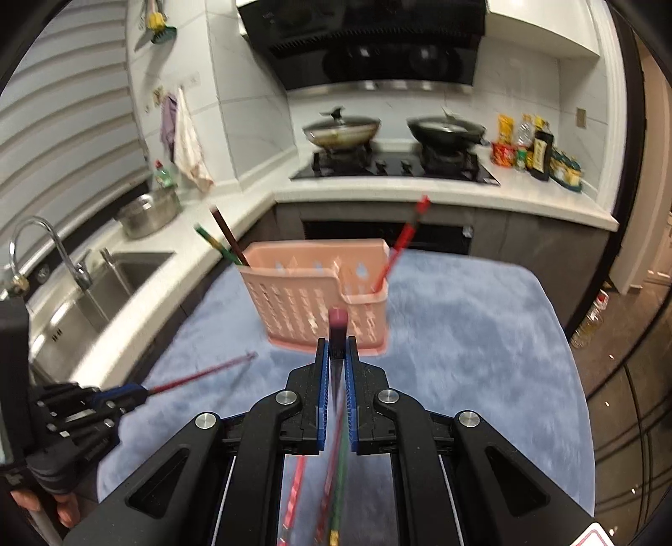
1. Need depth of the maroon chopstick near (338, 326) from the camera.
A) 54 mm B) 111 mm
B
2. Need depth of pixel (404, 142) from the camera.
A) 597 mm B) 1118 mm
B
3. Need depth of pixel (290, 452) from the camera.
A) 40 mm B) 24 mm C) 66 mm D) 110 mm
C
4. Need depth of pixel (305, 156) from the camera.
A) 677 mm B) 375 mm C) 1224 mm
C
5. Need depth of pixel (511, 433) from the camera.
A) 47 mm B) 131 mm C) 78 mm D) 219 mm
D
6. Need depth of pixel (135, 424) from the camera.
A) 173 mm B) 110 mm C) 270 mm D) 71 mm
C
